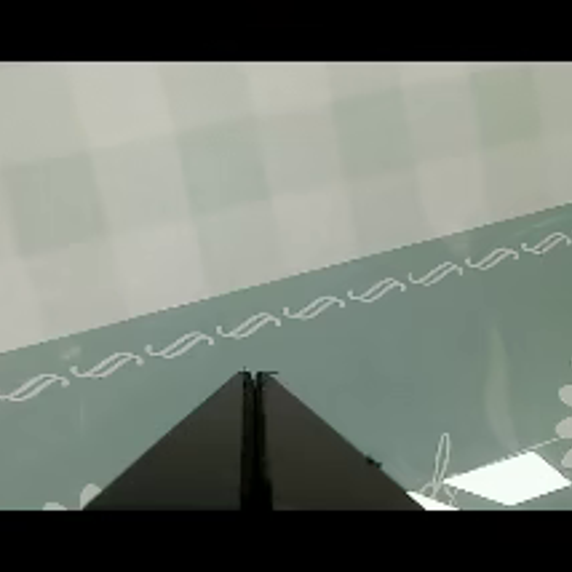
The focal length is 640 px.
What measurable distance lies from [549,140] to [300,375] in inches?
7.48

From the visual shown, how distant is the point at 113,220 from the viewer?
292mm

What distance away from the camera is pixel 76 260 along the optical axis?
28.9 centimetres

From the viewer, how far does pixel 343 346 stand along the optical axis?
1.101ft

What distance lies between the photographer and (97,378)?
29.7 cm

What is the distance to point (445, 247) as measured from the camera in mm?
349

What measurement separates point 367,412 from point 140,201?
6.34 inches

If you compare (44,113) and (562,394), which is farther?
(562,394)

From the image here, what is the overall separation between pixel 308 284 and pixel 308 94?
9.3cm

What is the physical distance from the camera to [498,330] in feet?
1.195

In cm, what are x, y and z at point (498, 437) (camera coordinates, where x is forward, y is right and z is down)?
(37.0, 12.1, 8.7)

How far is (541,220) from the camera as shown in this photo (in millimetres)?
366

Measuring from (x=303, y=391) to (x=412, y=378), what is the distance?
0.063 meters

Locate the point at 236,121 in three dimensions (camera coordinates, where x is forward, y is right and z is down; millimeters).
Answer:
(306, -23, -78)

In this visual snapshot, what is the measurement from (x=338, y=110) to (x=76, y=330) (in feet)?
0.542

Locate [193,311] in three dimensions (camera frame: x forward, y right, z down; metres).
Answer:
(0.309, -0.045, 0.012)

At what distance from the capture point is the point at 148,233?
29.8 cm

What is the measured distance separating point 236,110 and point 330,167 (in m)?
0.054

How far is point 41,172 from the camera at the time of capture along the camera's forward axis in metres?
0.280
